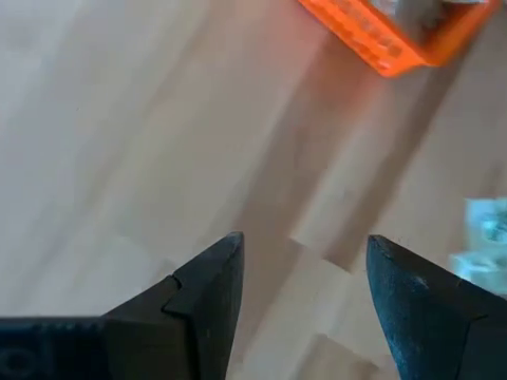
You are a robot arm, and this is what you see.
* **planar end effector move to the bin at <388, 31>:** right 4.3 centimeters, then up 7.3 centimeters
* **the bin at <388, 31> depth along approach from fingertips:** 8.6 centimeters
